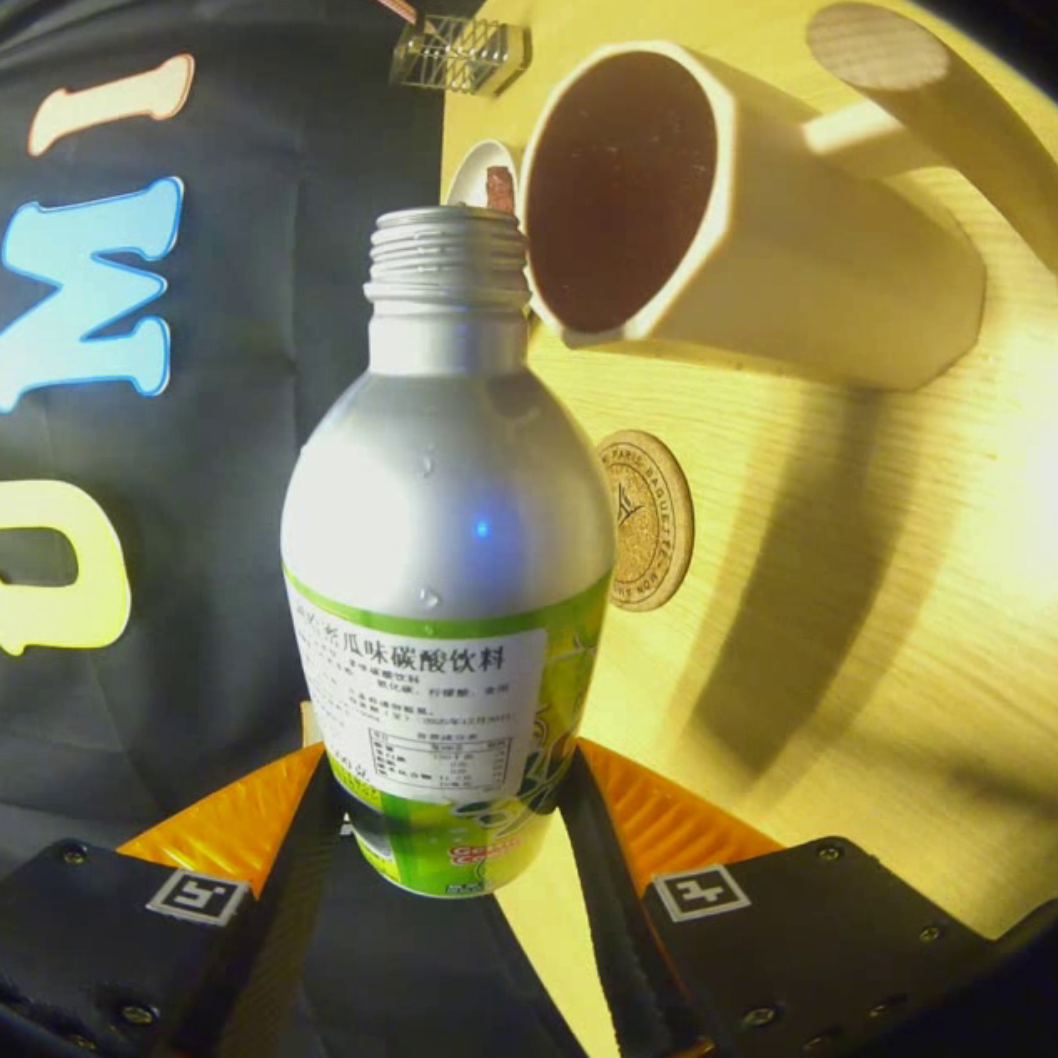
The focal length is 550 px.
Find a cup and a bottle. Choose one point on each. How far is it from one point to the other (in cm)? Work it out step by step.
Cup: at (738, 221), depth ≈ 5.7 cm
Bottle: at (448, 546), depth ≈ 7.6 cm
Offset across the image ≈ 6.6 cm
Depth offset = 7.6 − 5.7 = 1.9 cm
Straight-line distance = √(offset across the image² + depth offset²) = √(6.6² + 1.9²) = 6.9 cm
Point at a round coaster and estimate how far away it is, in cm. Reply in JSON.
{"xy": [653, 521], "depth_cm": 22.9}
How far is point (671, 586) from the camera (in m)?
0.221
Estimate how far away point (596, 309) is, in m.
0.107
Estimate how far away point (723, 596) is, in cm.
19.4
